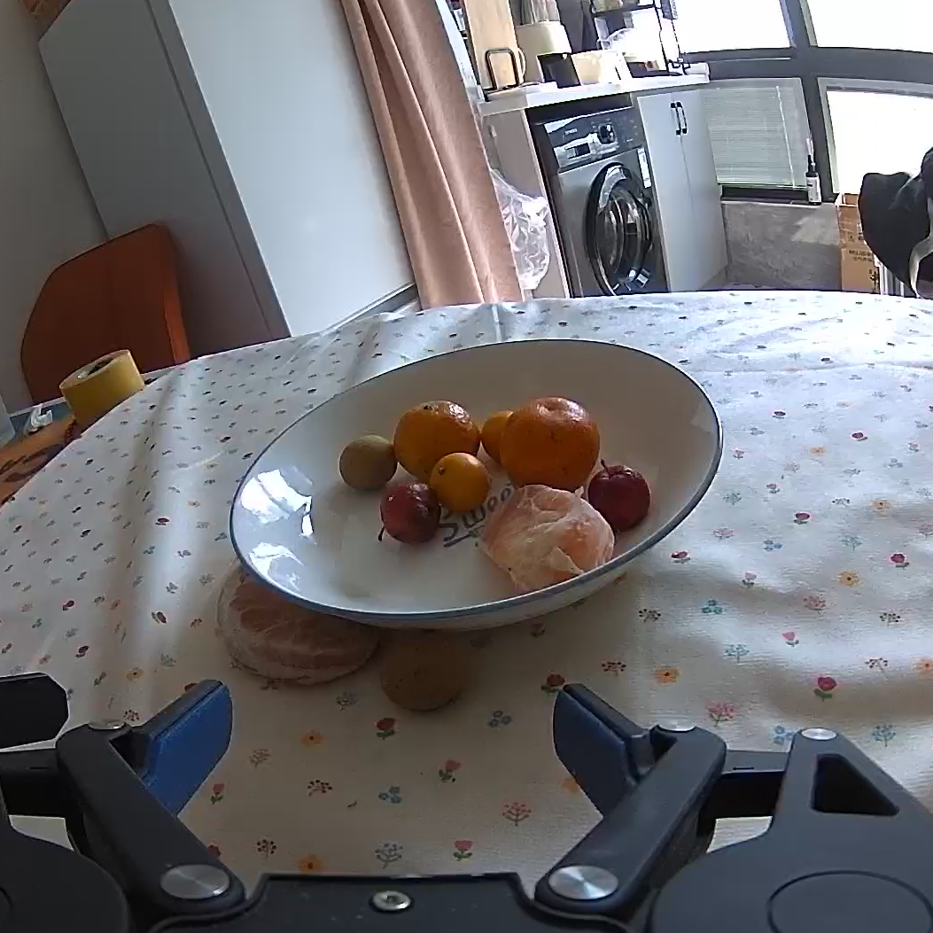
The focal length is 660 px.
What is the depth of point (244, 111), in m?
0.912
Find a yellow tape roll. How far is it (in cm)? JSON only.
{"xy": [107, 381], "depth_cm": 58.3}
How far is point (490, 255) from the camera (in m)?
1.287
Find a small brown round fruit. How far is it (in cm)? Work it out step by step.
Pixel: (369, 462)
Opposite edges: (339, 462), (396, 462)
Apparent size = 396 - 339 = 57 px
Real size ≈ 2.7 cm
Distance from the camera = focal length × real size / apparent size = 660 × 2.7 / 57 = 31.3 cm
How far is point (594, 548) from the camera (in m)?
0.201
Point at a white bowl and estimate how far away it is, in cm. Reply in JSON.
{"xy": [305, 533], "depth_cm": 29.5}
